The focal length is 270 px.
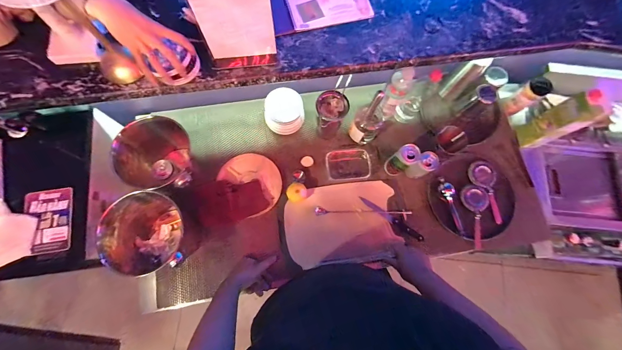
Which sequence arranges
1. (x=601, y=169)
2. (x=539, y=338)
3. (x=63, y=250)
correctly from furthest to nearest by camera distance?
(x=539, y=338) > (x=601, y=169) > (x=63, y=250)

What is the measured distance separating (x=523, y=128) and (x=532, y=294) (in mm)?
1430

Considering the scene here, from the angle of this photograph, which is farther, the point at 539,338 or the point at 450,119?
the point at 539,338

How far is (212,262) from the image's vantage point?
0.806 metres

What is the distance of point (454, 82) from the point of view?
0.904 m

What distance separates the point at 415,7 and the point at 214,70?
54.5cm

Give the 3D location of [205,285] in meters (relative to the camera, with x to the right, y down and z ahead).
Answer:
(-0.309, 0.326, 0.795)

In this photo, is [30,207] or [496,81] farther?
[496,81]

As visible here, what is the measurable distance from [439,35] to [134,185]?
86.9 cm

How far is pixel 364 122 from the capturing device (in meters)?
0.781

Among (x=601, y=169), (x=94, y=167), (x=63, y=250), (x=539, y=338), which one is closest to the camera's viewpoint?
(x=63, y=250)

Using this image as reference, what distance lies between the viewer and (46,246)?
2.020 feet

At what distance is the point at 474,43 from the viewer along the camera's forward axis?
686 millimetres

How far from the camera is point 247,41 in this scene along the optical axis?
1.858ft

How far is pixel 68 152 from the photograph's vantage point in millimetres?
748

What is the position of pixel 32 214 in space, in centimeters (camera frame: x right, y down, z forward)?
(-61.8, 8.8, 59.9)

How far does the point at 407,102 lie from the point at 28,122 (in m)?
1.041

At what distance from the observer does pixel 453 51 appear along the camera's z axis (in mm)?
671

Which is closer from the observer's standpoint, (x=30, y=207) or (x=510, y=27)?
(x=30, y=207)

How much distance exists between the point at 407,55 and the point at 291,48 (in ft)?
0.941

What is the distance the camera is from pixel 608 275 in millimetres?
1638

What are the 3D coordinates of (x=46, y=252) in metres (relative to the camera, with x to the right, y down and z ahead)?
(-0.601, 0.175, 0.615)

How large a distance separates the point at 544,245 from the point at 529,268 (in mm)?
1116
